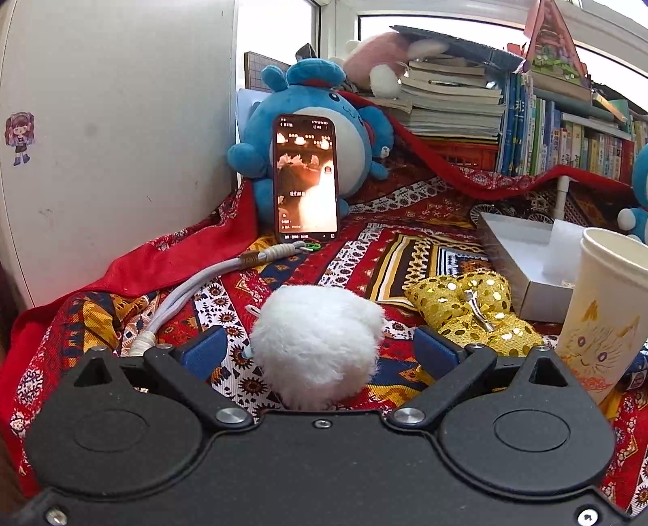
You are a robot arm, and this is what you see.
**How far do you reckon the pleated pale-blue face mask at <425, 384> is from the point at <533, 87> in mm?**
Not in view.

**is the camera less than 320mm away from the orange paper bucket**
No orange paper bucket in view.

